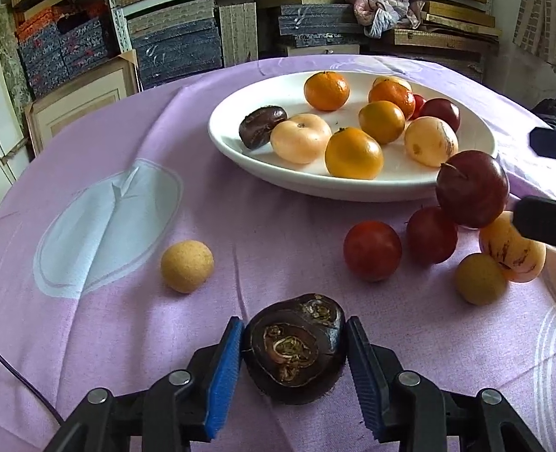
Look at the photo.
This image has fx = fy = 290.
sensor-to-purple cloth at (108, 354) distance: 12.6 centimeters
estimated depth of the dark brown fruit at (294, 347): 10.0 centimeters
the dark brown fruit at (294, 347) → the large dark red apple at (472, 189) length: 10.8 centimeters
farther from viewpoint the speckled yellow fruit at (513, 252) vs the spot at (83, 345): the spot at (83, 345)
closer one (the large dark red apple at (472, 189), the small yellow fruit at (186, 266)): the large dark red apple
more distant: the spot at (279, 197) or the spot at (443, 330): the spot at (279, 197)
